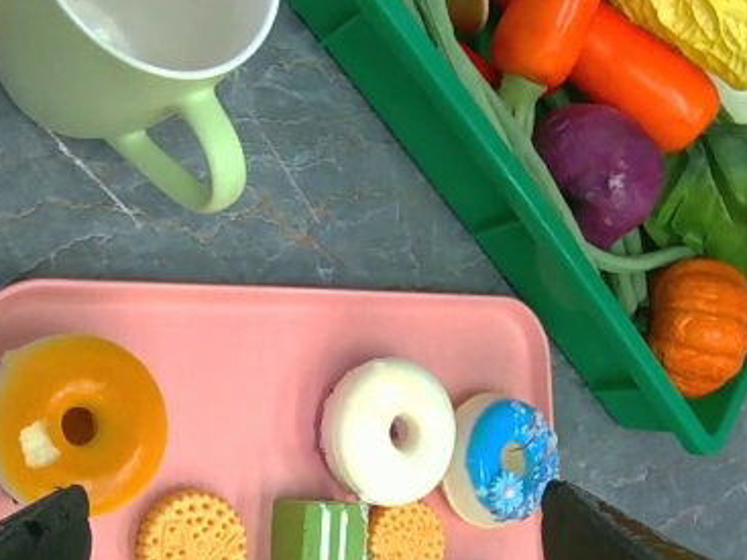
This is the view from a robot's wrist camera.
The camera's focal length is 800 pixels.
Does the pink tray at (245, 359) lie on the left-hand or right-hand side of the gripper?
1) right
2) left
2
you're the gripper. is the pale-green mug less than 43 cm from your fingertips?
1) No
2) Yes
2
Quick check: fingertips to the pink tray, along the approach axis, how far?
1) 30.9 cm
2) 16.4 cm
2
Tell me whether the jaws would still fall short of the green cake slice once pushed 18 cm along their axis.
1) Yes
2) No
2
